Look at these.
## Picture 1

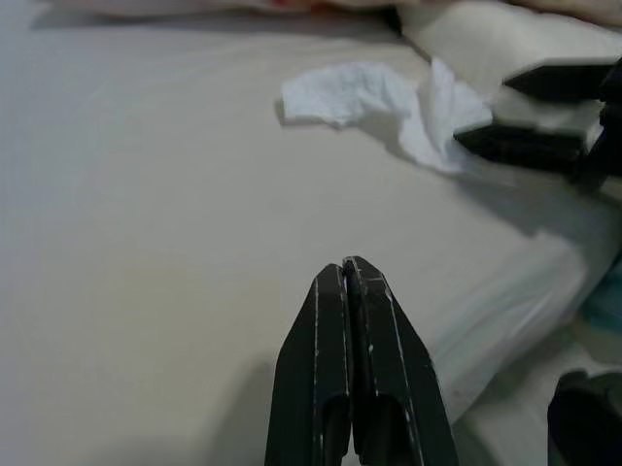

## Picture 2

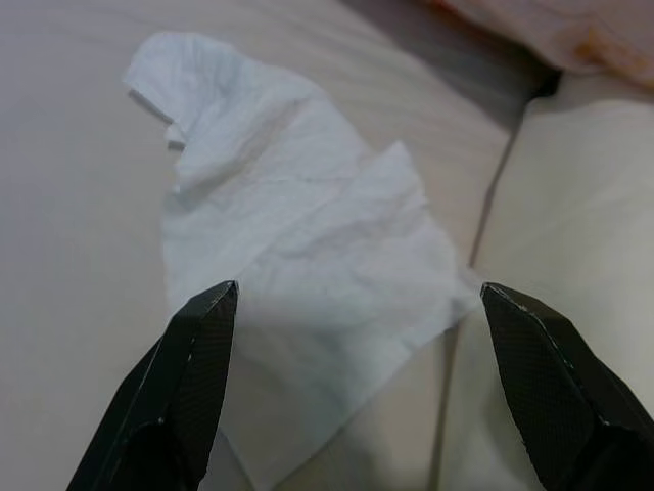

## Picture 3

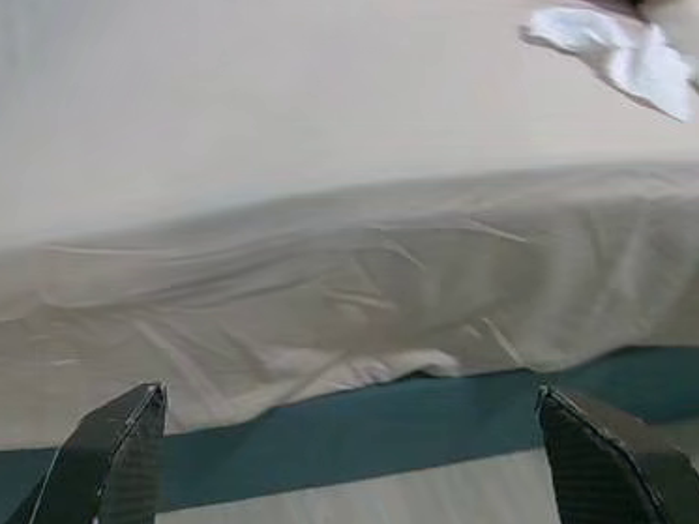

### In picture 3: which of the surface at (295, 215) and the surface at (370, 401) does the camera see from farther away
the surface at (370, 401)

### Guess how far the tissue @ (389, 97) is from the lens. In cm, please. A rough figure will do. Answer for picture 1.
about 28 centimetres

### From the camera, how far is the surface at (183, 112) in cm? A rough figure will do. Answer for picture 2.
about 17 centimetres

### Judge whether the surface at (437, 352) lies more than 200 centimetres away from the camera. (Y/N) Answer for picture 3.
N

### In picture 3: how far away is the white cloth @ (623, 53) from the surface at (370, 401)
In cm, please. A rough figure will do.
about 43 centimetres

